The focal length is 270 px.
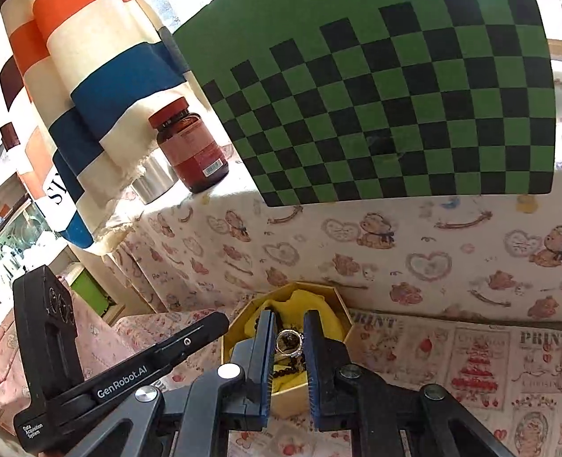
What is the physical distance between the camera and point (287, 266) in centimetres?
26.6

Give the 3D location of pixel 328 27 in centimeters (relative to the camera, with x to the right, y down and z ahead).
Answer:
(1.9, -8.3, 8.9)

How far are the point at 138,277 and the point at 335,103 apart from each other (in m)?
0.529

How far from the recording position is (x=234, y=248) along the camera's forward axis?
289 millimetres

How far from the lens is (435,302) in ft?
0.658

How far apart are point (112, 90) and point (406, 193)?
0.272m

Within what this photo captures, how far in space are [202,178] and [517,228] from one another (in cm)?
28.3

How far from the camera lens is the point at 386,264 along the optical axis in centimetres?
20.3

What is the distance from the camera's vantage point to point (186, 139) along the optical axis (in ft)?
0.845

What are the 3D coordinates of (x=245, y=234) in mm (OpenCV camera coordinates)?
(-34, 6, 260)

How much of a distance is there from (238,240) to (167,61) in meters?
0.209

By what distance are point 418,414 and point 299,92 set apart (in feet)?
0.444

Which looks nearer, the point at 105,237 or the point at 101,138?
the point at 101,138

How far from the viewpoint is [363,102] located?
0.108 meters

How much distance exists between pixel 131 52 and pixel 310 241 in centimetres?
25.4

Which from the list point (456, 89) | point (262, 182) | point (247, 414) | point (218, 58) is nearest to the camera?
point (247, 414)

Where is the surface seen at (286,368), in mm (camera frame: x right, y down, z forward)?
(4, 112, 198)

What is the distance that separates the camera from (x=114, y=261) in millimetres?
509

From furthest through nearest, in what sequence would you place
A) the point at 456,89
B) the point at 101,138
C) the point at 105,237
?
the point at 105,237
the point at 101,138
the point at 456,89

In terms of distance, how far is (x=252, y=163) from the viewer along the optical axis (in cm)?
16.5

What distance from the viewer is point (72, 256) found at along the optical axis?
3.595ft

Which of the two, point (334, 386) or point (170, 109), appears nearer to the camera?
point (334, 386)

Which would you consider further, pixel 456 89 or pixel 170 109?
pixel 170 109
